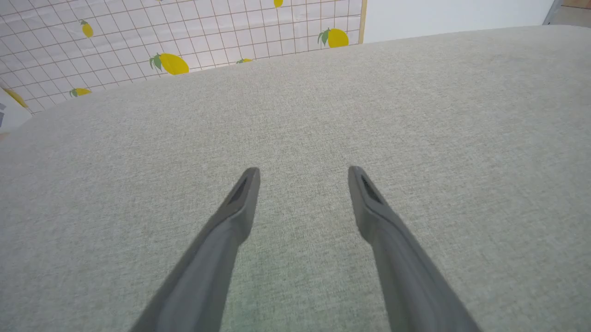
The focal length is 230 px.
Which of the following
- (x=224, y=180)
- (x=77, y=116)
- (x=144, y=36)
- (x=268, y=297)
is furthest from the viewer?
(x=144, y=36)

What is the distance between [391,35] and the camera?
3.436ft

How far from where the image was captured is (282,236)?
0.437 ft

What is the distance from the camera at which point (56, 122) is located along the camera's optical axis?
268 millimetres

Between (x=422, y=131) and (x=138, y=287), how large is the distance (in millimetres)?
223

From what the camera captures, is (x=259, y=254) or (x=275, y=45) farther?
(x=275, y=45)

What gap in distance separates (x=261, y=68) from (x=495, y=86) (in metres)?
0.272

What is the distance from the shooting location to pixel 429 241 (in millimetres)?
125

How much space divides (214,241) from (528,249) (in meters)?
0.166

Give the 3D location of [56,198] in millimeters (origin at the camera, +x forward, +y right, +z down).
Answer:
(169, -187, 33)

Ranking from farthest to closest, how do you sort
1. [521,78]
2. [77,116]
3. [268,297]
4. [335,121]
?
[77,116], [521,78], [335,121], [268,297]

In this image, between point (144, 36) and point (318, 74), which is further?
point (144, 36)

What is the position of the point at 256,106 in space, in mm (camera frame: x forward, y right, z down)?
(230, -37, -52)

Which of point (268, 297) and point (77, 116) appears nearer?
point (268, 297)

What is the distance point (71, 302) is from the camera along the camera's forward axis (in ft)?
0.385

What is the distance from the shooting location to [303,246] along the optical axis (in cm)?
12.9

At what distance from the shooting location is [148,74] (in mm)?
784

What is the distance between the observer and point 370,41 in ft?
3.419

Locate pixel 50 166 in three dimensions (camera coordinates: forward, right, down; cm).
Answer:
(20.0, -22.7, 0.9)

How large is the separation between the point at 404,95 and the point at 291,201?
163 mm

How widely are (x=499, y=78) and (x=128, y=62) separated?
0.965 meters

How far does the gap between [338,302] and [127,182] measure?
0.565 ft

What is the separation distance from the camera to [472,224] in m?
0.130
